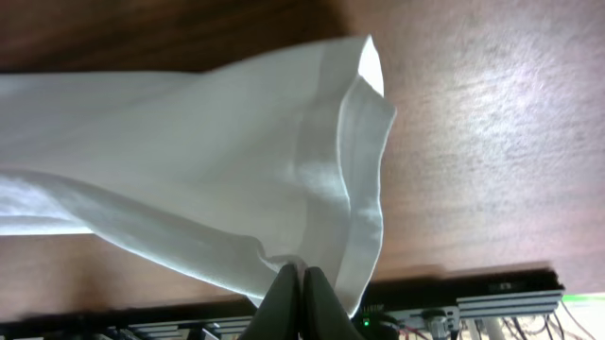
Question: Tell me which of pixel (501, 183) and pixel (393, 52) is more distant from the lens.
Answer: pixel (501, 183)

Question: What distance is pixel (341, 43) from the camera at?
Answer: 0.171 metres

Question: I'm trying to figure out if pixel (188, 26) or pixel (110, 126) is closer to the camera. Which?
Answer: pixel (188, 26)

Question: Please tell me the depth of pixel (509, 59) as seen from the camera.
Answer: 0.176 metres

